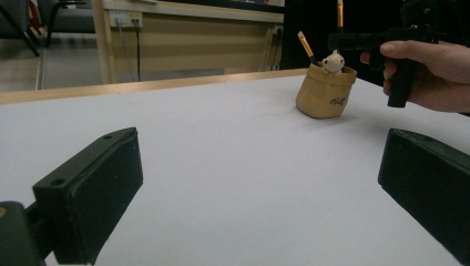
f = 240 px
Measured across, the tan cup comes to 0.074 m.
